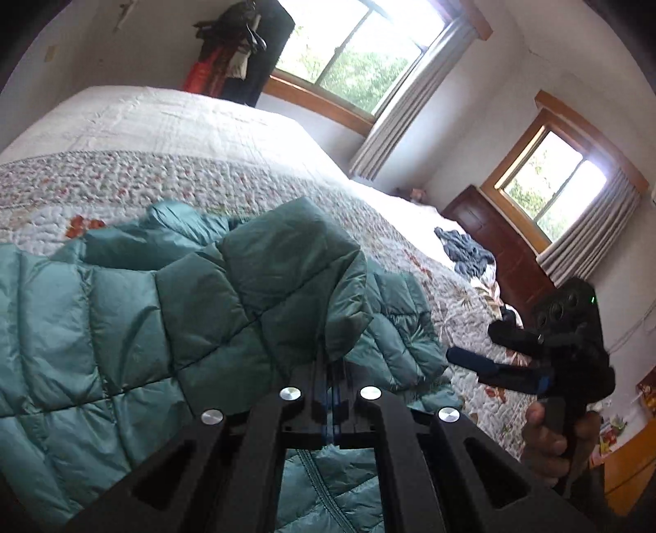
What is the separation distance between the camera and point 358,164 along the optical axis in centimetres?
210.9

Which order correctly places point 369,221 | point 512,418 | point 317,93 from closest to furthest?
1. point 512,418
2. point 369,221
3. point 317,93

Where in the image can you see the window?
[307,42]

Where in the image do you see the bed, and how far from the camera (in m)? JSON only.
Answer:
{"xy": [172, 135], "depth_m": 0.394}

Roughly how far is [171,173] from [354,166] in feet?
6.725

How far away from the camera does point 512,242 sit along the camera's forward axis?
6.405 ft

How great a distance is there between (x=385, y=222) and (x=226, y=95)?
1.306 meters

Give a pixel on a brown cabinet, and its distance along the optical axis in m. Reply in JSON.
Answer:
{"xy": [504, 250], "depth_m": 2.009}

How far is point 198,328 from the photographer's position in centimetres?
13.8

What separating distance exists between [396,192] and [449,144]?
0.917m

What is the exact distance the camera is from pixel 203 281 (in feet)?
0.481

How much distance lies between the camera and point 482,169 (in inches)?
89.02

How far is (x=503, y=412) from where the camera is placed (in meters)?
0.320

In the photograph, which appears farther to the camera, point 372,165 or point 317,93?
point 372,165

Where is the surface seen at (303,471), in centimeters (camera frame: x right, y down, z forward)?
(-1.7, 13.6, 13.8)

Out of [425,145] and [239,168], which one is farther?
[425,145]

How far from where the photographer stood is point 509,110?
1.839 meters

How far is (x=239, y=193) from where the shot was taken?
373mm

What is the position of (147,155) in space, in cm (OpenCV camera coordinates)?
(-30.6, -20.9, 31.0)

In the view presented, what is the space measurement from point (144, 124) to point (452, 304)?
0.789 metres
